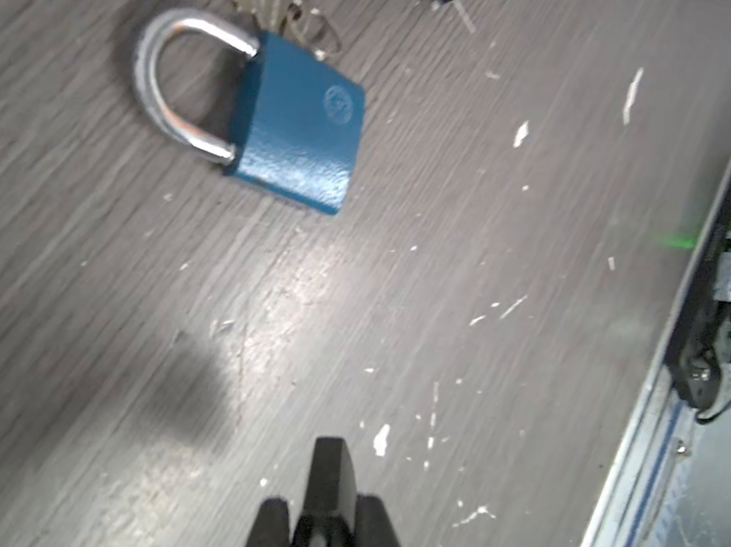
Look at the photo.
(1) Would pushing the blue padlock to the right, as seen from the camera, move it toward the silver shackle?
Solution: No.
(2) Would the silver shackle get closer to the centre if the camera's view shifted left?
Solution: Yes.
